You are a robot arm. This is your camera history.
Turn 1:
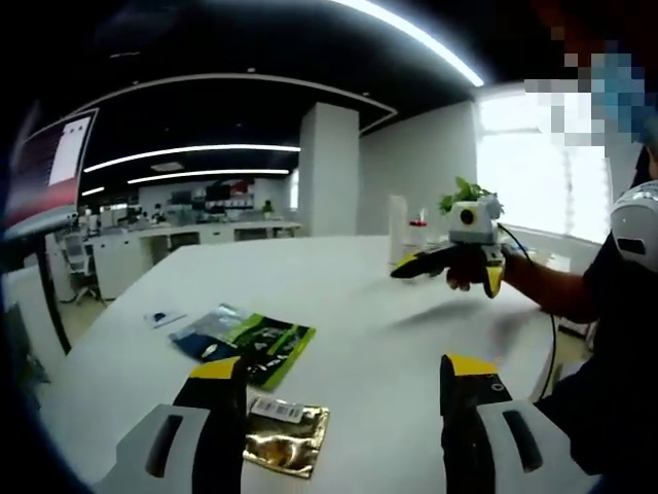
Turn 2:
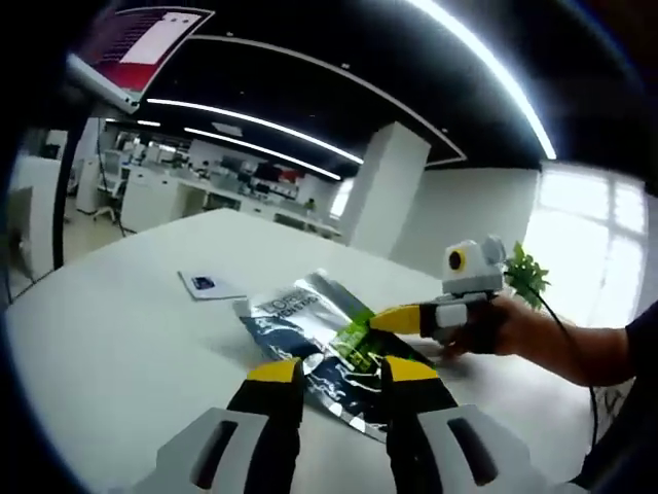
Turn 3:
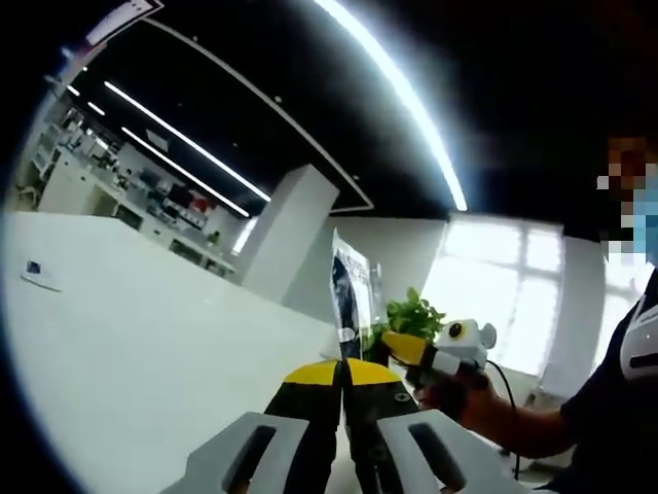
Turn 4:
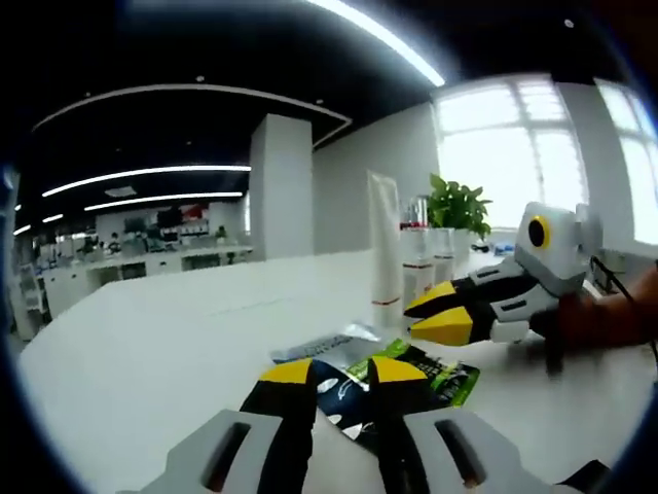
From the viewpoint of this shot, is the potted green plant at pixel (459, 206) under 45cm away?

No.

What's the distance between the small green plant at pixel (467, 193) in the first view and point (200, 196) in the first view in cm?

About 541.6cm.

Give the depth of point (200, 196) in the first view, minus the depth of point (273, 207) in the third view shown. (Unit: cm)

136.0cm.

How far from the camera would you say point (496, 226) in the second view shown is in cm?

About 235.9cm.

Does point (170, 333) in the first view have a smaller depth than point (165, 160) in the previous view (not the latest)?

Yes.

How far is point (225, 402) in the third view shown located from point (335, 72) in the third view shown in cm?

About 241.9cm.

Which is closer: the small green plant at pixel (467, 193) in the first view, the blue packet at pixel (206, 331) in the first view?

The blue packet.

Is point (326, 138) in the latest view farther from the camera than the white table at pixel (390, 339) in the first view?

Yes.

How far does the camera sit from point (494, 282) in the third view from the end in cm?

About 20.6cm.

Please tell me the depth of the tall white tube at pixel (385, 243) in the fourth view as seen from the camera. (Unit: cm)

About 24.7cm.

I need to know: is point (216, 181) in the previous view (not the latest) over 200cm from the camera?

Yes.

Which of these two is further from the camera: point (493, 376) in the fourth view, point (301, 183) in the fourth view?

Point (301, 183) in the fourth view.

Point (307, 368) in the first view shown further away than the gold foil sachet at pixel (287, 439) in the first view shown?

Yes.

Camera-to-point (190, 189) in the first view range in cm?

About 443.5cm.

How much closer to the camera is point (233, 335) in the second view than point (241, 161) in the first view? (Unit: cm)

466.4cm.

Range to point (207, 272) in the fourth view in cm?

About 68.7cm.

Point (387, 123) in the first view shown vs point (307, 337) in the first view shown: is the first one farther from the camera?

Yes.

